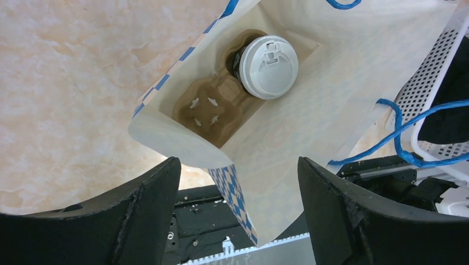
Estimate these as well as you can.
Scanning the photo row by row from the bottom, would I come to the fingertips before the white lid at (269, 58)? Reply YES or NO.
YES
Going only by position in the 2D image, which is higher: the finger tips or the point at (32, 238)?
the finger tips
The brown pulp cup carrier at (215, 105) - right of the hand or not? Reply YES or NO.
NO
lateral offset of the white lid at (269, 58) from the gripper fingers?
right 4.3 centimetres
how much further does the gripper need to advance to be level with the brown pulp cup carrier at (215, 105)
21.8 centimetres
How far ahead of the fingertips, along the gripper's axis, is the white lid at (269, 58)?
21.2 centimetres
